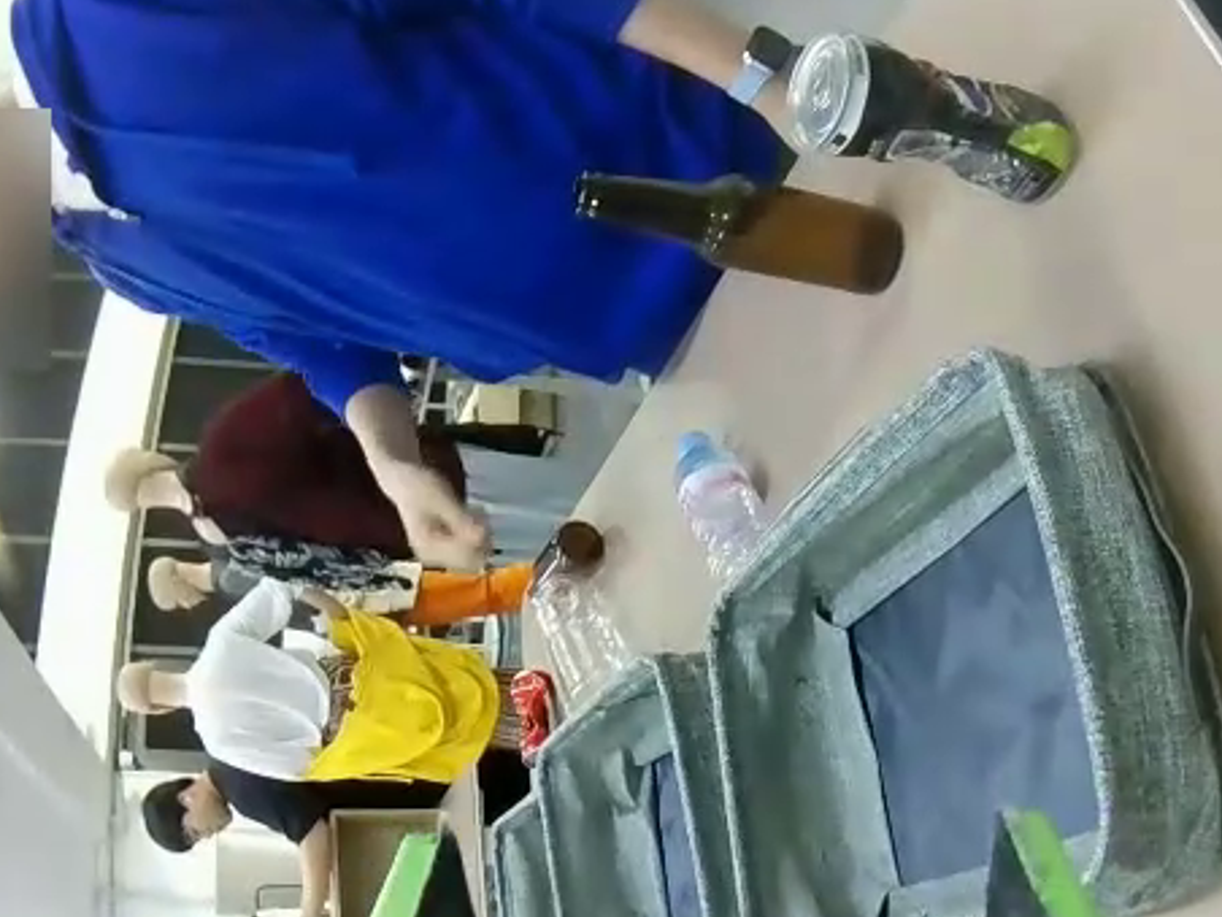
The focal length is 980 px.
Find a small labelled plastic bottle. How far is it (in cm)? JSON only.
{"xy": [715, 488], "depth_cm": 69.2}
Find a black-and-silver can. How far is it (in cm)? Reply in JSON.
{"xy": [866, 101], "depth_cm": 37.0}
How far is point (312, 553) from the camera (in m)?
2.276
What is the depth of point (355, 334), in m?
0.887
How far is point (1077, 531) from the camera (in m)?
0.329
